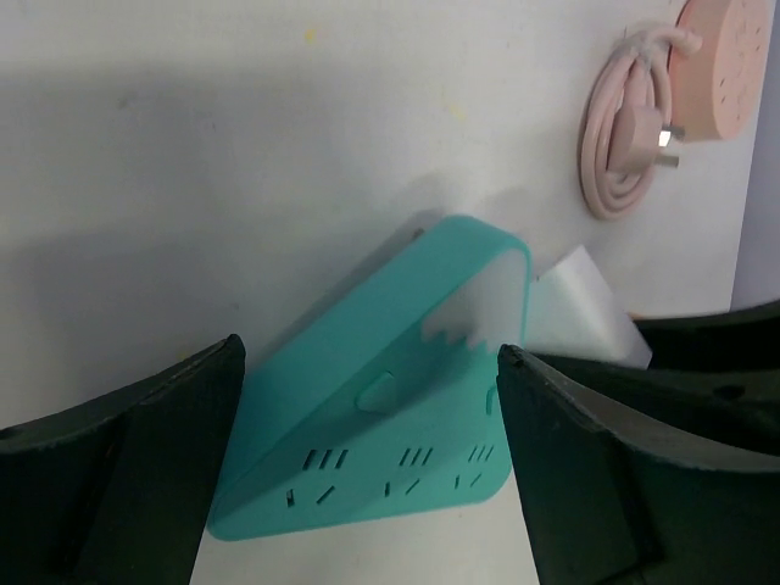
Looking through the camera, the teal power strip at column 369, row 421 is about 154 millimeters away.
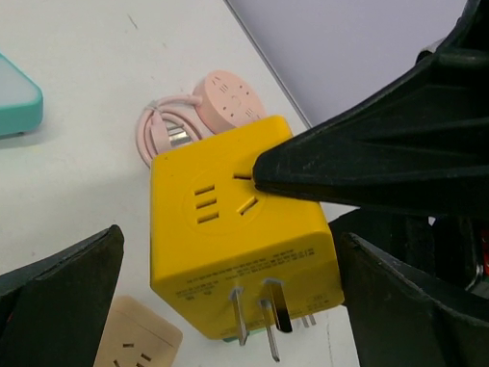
Looking through the camera, the yellow plug at column 240, row 251 is about 112 millimeters away.
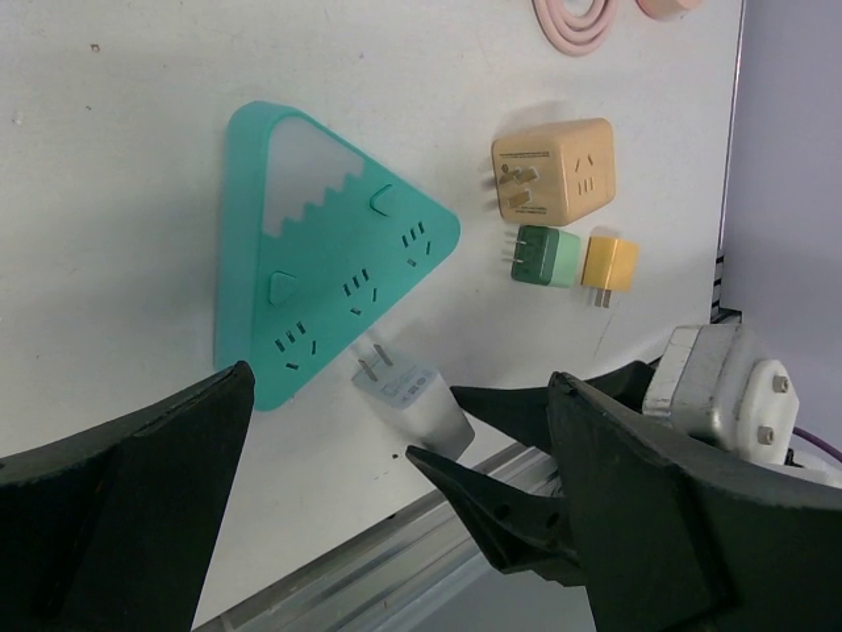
Looking through the camera, the tan adapter at column 554, row 167 is about 307 millimeters away.
